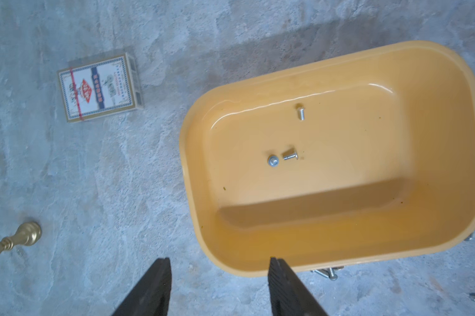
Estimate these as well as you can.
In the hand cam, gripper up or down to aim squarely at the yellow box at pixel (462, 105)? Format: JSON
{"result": "up"}
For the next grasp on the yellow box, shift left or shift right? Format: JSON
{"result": "right"}
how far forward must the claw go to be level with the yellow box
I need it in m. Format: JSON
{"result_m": 0.102}
